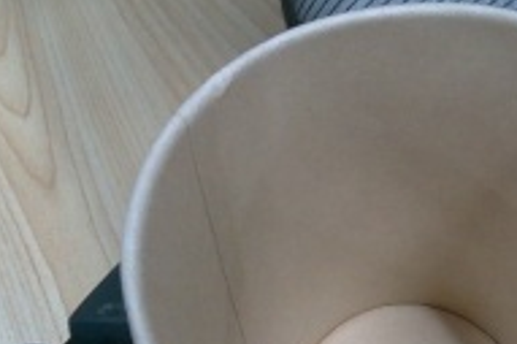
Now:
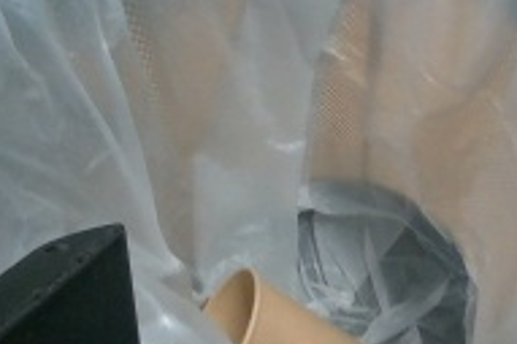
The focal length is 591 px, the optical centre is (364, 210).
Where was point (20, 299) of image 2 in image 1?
on the gripper
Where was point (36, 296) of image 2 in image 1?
on the gripper
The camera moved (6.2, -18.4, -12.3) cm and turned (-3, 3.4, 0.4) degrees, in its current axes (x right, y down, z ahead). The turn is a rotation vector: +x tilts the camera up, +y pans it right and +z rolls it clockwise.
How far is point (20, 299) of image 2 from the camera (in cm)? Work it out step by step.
Same point in image 1: it moves with the camera, so can't triangulate
Depth by eye ≈ 6.5 cm
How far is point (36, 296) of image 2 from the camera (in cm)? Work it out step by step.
Same point in image 1: it moves with the camera, so can't triangulate
Depth by eye ≈ 6.6 cm
